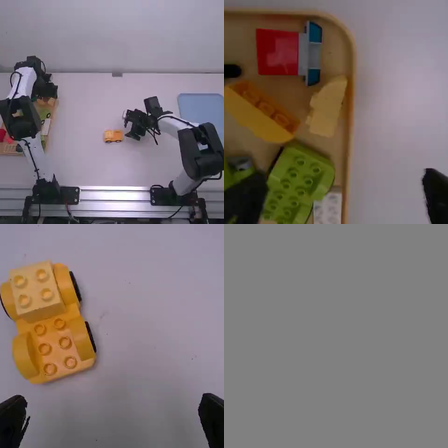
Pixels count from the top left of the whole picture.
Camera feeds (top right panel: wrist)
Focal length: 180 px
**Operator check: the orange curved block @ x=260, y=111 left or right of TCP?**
left

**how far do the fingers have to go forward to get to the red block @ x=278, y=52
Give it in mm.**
about 64 mm

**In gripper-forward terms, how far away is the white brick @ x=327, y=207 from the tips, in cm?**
about 6.3 cm

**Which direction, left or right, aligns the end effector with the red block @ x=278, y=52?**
left

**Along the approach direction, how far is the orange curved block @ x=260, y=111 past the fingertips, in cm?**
about 5.5 cm

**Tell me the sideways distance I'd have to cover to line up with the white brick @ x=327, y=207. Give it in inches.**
left by 0.7 in

